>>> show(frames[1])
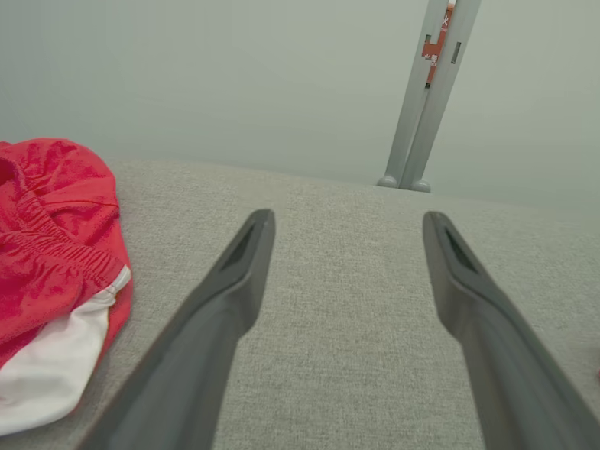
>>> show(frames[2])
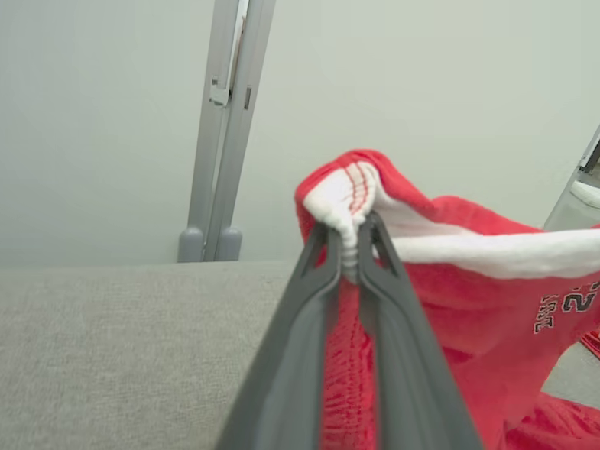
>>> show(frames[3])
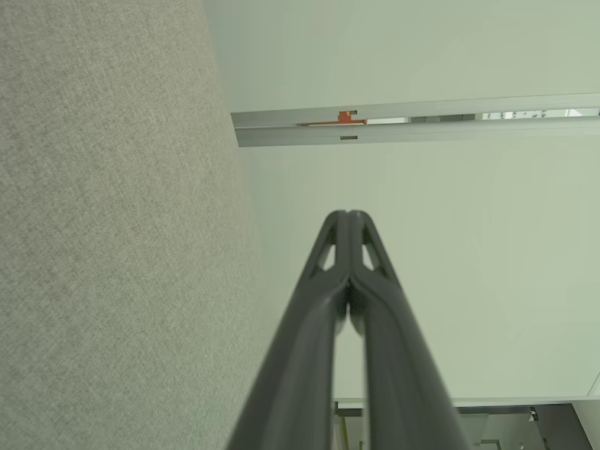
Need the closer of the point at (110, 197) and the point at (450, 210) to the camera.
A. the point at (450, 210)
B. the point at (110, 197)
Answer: B
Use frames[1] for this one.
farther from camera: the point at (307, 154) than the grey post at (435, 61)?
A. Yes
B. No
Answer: A
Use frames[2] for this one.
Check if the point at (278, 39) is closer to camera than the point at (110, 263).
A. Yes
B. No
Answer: A
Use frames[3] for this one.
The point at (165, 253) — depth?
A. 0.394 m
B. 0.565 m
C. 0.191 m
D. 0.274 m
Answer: D
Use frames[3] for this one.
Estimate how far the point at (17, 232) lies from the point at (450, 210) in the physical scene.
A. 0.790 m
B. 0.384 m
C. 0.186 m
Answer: A
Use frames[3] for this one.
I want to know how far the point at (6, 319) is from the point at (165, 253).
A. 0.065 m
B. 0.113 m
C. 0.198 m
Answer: B
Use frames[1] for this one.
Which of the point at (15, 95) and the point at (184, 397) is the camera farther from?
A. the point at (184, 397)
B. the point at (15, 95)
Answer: B
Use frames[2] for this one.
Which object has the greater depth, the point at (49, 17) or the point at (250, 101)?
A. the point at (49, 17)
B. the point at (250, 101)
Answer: B
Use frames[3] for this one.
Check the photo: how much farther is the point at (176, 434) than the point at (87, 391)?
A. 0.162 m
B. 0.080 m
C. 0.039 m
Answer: B
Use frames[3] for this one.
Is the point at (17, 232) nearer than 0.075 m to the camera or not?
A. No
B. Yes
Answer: A
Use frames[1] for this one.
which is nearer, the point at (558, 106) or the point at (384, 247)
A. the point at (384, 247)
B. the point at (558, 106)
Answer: A
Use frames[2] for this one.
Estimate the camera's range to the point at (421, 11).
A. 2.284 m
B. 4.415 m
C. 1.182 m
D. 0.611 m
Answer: D
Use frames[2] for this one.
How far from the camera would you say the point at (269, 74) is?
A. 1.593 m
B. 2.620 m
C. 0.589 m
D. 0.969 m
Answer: C
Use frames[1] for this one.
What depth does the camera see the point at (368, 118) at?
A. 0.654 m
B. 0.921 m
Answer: A
